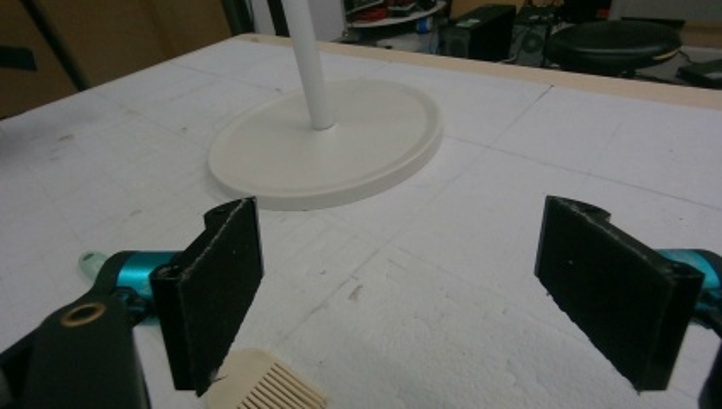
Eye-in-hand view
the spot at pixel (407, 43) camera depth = 2525 mm
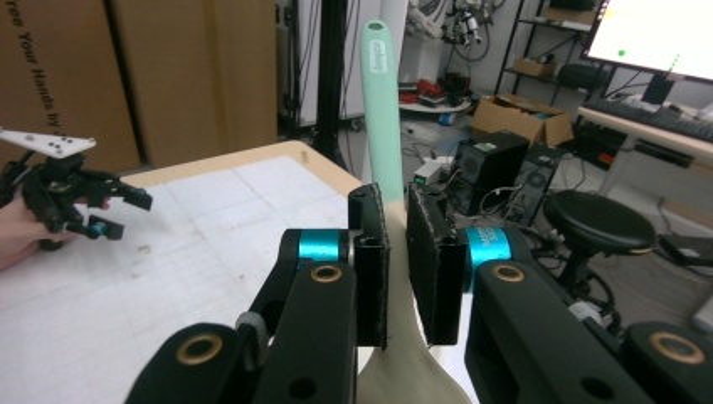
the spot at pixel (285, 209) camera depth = 638 mm
